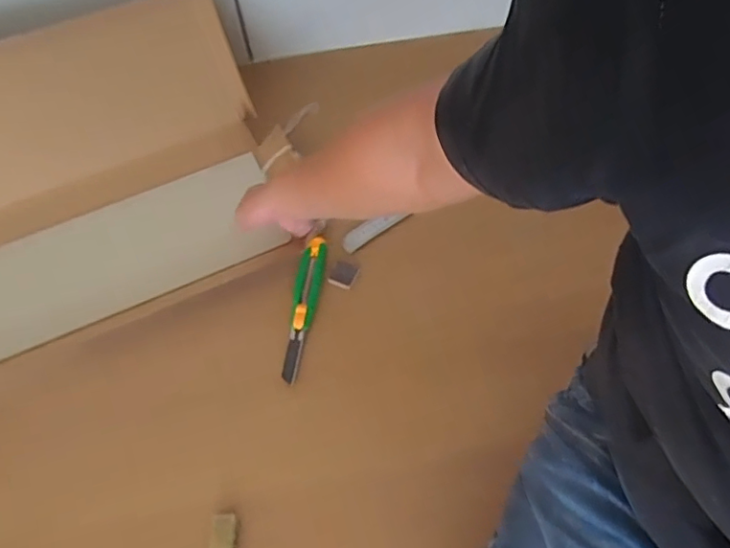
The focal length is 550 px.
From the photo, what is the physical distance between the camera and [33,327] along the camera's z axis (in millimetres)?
786

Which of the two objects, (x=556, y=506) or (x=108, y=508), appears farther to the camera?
(x=108, y=508)

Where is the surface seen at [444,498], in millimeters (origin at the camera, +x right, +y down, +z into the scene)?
(91, 258, 628)

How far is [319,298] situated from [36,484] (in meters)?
0.409

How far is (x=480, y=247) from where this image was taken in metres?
0.722

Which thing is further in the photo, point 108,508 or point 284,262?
point 284,262

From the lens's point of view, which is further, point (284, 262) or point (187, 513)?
point (284, 262)

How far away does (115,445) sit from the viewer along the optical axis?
0.671 meters

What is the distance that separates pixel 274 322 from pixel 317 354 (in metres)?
0.082

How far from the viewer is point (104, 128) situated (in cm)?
83.6

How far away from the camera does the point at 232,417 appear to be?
67.4 centimetres

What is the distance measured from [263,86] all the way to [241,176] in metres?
0.215

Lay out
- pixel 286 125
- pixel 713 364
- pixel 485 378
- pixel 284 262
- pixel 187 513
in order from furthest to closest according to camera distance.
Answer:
pixel 286 125 > pixel 284 262 > pixel 485 378 > pixel 187 513 > pixel 713 364

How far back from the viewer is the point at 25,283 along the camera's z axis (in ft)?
2.530

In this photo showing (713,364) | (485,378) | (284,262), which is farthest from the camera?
(284,262)

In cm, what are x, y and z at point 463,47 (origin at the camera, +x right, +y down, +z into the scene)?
(18.4, -42.5, 102.7)

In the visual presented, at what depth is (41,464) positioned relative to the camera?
0.667 m

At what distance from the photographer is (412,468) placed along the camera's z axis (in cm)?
64.6

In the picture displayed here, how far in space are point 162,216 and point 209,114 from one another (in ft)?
0.616

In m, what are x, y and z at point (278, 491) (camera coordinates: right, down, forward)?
(-0.100, 0.252, 0.633)

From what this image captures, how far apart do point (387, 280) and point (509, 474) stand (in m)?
0.281

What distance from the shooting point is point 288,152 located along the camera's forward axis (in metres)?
0.833

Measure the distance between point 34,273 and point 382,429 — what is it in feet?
1.758
